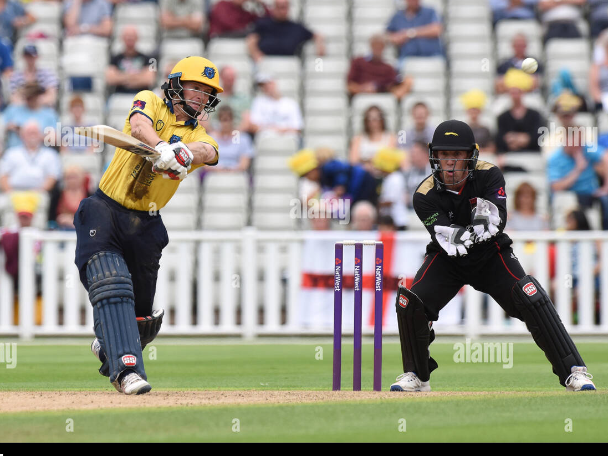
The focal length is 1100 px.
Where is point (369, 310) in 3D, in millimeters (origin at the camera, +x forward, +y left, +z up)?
(12695, -759, -952)

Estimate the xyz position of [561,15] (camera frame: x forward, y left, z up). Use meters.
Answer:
(16.17, -3.80, 3.15)

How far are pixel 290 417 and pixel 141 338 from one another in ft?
6.84

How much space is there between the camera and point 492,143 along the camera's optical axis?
1432cm

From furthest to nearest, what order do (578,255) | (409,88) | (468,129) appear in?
1. (409,88)
2. (578,255)
3. (468,129)

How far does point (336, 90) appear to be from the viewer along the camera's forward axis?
15931mm

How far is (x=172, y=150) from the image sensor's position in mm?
6856

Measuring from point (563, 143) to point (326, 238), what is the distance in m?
3.65

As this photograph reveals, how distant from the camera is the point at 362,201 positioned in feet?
45.0

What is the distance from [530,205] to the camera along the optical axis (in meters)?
13.4

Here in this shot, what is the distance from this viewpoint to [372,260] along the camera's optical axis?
493 inches

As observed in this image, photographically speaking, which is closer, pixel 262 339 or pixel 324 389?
pixel 324 389

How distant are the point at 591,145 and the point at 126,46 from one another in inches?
258

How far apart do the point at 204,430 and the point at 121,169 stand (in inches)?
93.8

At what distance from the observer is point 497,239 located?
24.3 ft

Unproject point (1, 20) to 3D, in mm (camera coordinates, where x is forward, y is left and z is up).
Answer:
(16825, 4622, 3166)

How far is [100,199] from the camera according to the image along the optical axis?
7338 mm

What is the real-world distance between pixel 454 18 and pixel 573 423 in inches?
465

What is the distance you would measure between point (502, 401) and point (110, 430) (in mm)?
2458

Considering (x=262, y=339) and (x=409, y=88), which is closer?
(x=262, y=339)

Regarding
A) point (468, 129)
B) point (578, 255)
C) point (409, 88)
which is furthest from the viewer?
point (409, 88)

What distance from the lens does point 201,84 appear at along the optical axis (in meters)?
7.40

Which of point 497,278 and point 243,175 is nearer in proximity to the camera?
point 497,278
